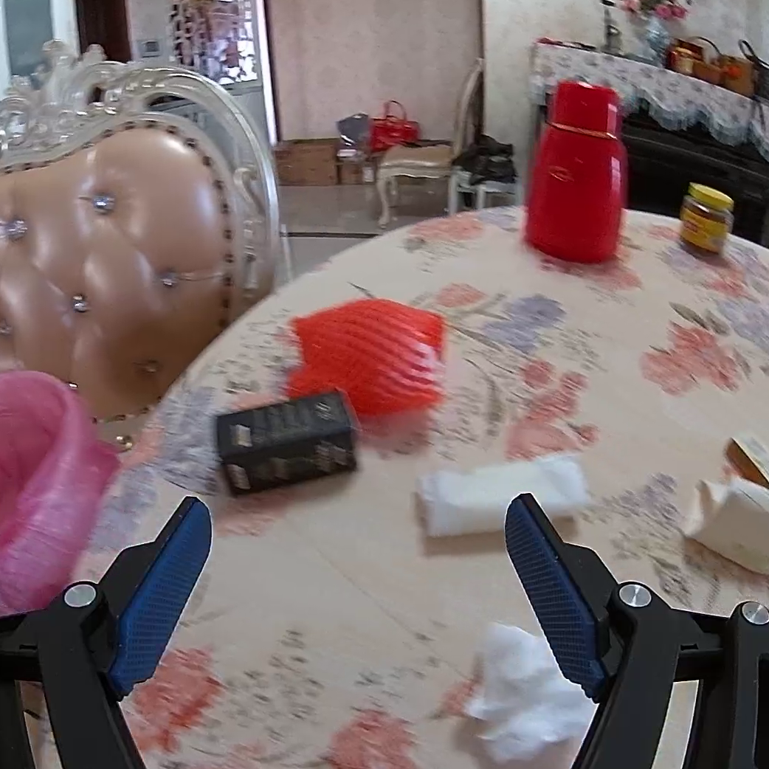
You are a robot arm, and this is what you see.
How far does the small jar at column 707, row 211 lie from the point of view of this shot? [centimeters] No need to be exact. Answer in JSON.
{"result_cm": 52}

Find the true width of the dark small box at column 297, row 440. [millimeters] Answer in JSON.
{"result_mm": 49}

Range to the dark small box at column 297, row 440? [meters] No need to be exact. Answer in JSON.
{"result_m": 0.26}

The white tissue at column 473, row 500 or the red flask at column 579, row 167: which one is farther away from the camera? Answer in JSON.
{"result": "red flask"}

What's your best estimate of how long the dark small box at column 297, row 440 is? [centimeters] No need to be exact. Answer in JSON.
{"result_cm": 8}

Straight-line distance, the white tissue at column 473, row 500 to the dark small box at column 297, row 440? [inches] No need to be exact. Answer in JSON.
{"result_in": 4}

